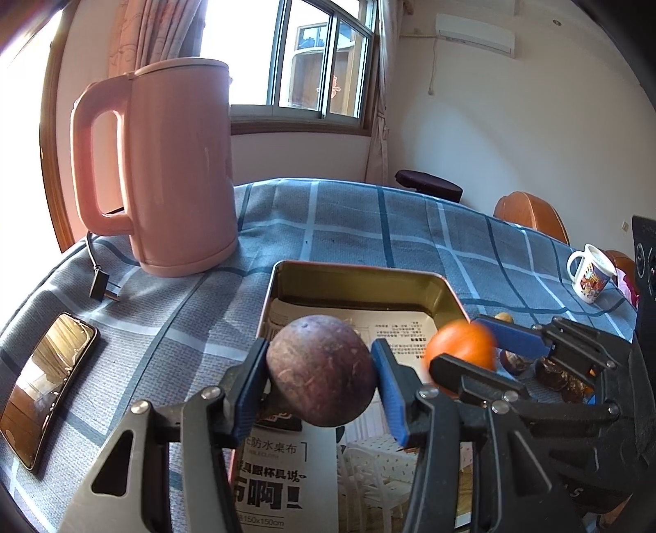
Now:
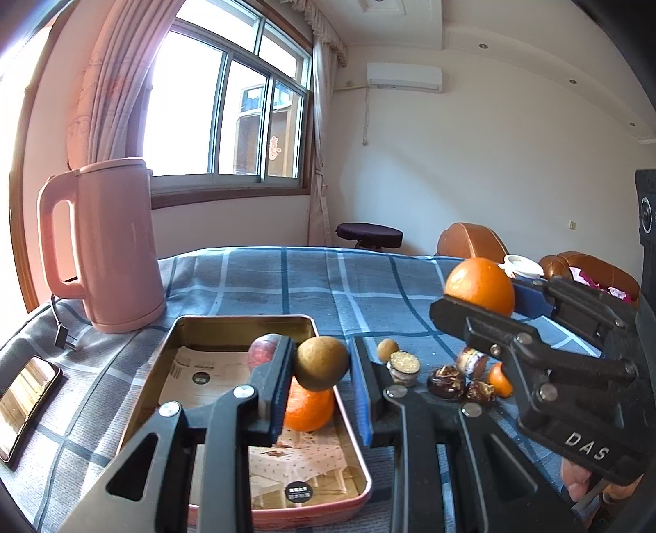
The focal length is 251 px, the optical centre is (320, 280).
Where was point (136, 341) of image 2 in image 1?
[205, 288]
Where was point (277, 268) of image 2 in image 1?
[375, 209]
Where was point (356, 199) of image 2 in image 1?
[417, 148]
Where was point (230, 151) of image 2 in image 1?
[286, 85]
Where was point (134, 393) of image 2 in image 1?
[209, 368]
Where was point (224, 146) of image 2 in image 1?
[284, 79]
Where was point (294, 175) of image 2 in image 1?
[355, 115]
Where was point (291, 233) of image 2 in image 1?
[349, 172]
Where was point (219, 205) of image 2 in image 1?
[278, 138]
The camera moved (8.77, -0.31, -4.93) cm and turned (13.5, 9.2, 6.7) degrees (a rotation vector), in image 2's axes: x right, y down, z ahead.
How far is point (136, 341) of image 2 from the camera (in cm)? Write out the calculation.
Same point in image 1: (205, 288)
Lens distortion: too large to triangulate
Estimated depth ≈ 24.3 cm
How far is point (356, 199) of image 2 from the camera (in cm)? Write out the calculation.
Same point in image 1: (417, 148)
Lens distortion: too large to triangulate
Estimated depth ≈ 254.3 cm
